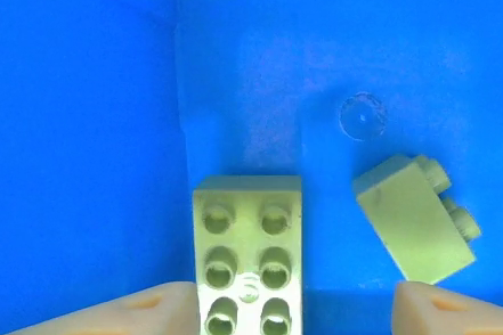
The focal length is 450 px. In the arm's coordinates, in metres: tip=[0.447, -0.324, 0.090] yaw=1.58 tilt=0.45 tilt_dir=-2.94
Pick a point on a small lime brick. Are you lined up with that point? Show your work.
Small lime brick: at (416, 229)
Going straight down, the gripper lands at: (307, 255)
Gap right in the image ~ 0.030 m
Gap up in the image ~ 0.011 m
Image right, in the arm's axes = (cos(yaw), sin(yaw)) = (cos(1.58), sin(1.58)) = (-0.009, 1.000)
Image up, in the arm's axes = (-sin(yaw), cos(yaw)) = (-1.000, -0.009)
Move = gap right * image right + gap up * image up = 0.030 * (-0.009, 1.000) + 0.011 * (-1.000, -0.009) = (-0.011, 0.030) m
New position = tip + move = (0.447, -0.324) + (-0.011, 0.030) = (0.436, -0.294) m
Length of the move = sqrt((-0.011)**2 + 0.030**2) = 0.032 m
Lined up (within 0.02 m)? 0.032 >= 0.02, so no
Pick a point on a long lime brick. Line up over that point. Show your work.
Long lime brick: at (249, 280)
Going straight down, the gripper lands at: (307, 255)
Gap right in the image ~ -0.017 m
Gap up in the image ~ -0.008 m
Image right, in the arm's axes = (cos(yaw), sin(yaw)) = (cos(1.58), sin(1.58)) = (-0.009, 1.000)
Image up, in the arm's axes = (-sin(yaw), cos(yaw)) = (-1.000, -0.009)
Move = gap right * image right + gap up * image up = -0.017 * (-0.009, 1.000) + (-0.008) * (-1.000, -0.009) = (0.008, -0.017) m
New position = tip + move = (0.447, -0.324) + (0.008, -0.017) = (0.455, -0.341) m
Length of the move = sqrt(0.008**2 + (-0.017)**2) = 0.019 m
Already lined up (within 0.02 m)? 0.019 < 0.02, so yes
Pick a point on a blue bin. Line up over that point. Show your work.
Blue bin: at (55, 35)
Going straight down, the gripper lands at: (307, 255)
Gap right in the image ~ -0.048 m
Gap up in the image ~ 0.056 m
Image right, in the arm's axes = (cos(yaw), sin(yaw)) = (cos(1.58), sin(1.58)) = (-0.009, 1.000)
Image up, in the arm's axes = (-sin(yaw), cos(yaw)) = (-1.000, -0.009)
Move = gap right * image right + gap up * image up = -0.048 * (-0.009, 1.000) + 0.056 * (-1.000, -0.009) = (-0.056, -0.049) m
New position = tip + move = (0.447, -0.324) + (-0.056, -0.049) = (0.391, -0.373) m
Length of the move = sqrt((-0.056)**2 + (-0.049)**2) = 0.074 m
Already lined up (within 0.02 m)? 0.074 >= 0.02, so no
